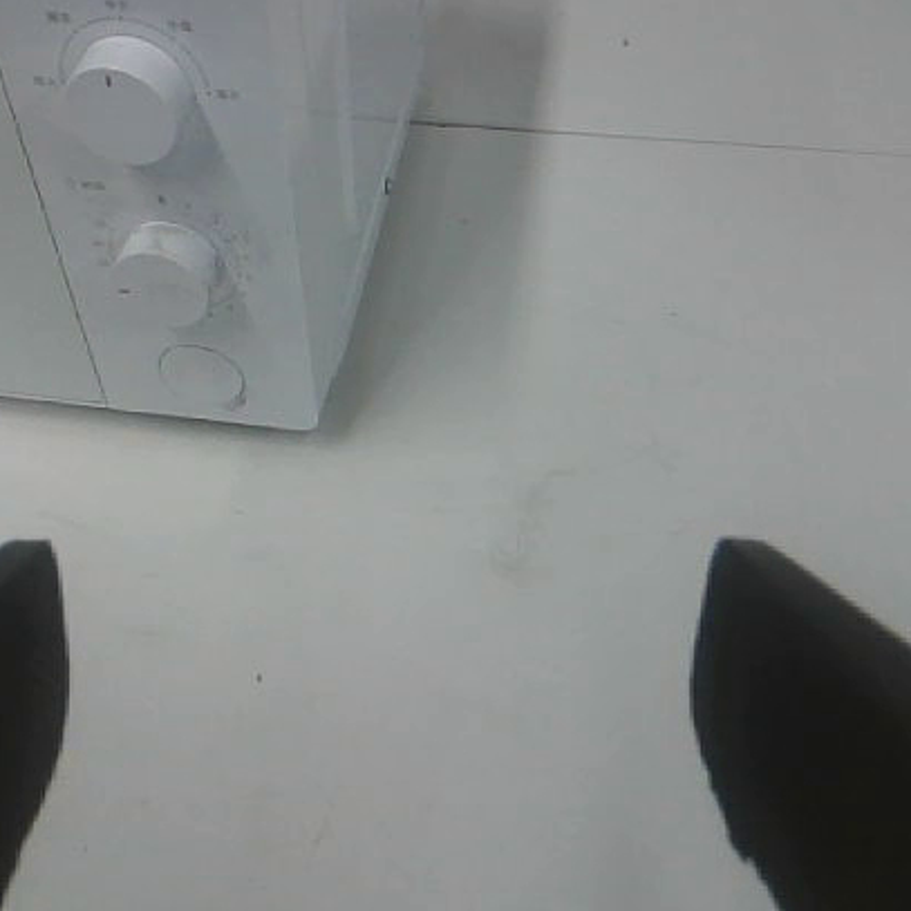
How much distance lies between the round button at (128, 95) and the white microwave at (32, 117), point to point?
Answer:
about 5.3 centimetres
In the real world, how wide is the round button at (128, 95)?
Answer:
about 3.6 centimetres
